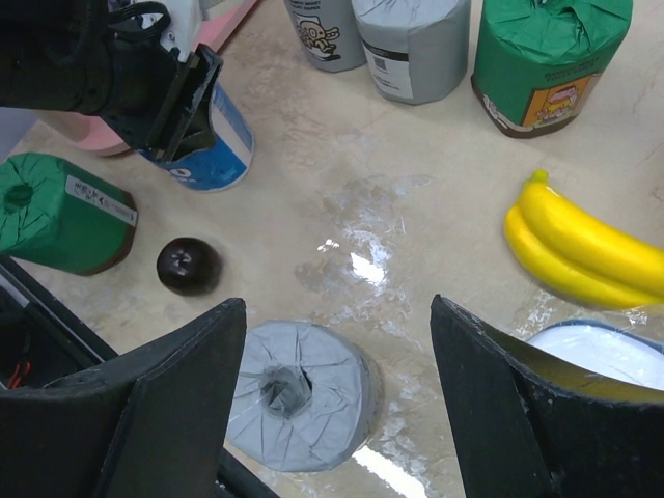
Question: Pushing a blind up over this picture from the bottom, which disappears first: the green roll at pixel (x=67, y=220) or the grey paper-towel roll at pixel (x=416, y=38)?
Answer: the green roll

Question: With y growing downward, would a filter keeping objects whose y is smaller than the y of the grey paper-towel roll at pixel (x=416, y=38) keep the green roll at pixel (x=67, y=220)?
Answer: no

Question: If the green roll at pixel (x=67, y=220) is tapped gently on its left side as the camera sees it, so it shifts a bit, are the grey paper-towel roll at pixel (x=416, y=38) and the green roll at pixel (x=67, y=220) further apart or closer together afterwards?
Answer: closer together

